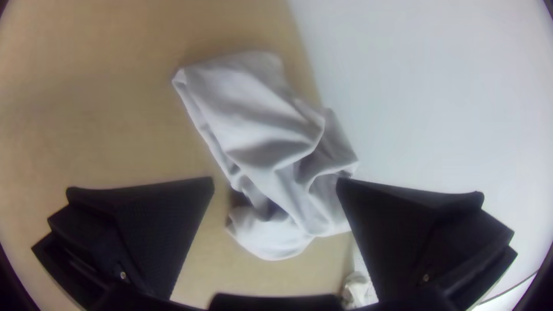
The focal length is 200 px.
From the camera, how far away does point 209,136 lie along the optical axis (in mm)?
198

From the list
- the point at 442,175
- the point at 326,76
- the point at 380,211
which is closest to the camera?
the point at 380,211

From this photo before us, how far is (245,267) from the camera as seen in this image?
0.193m

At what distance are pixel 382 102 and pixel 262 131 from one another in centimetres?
46.6

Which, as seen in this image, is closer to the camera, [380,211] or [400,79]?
[380,211]

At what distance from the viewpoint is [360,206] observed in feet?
0.262

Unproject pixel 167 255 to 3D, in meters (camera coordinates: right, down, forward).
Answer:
(-0.044, 0.050, 0.059)

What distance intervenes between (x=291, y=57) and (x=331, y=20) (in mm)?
284

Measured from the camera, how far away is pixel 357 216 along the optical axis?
0.082 metres

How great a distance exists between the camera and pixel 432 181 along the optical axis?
1.382ft

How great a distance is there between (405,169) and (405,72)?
27.7 cm

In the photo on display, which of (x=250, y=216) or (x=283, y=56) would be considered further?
(x=283, y=56)

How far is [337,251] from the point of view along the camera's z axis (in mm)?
384

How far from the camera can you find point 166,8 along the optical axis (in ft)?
0.612

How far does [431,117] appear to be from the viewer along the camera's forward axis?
420 mm

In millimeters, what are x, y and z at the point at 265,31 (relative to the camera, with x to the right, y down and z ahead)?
(-24, -205, 367)

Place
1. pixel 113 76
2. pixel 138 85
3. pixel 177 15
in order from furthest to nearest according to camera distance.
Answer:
pixel 177 15
pixel 138 85
pixel 113 76

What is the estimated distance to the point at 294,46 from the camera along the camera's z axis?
18.31 inches

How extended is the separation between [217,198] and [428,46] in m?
0.619

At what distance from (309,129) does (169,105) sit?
0.457ft

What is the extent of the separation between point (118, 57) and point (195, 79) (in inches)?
3.41

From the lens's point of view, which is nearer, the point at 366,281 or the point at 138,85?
the point at 138,85

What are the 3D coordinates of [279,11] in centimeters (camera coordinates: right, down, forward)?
(0.5, -32.2, 45.6)
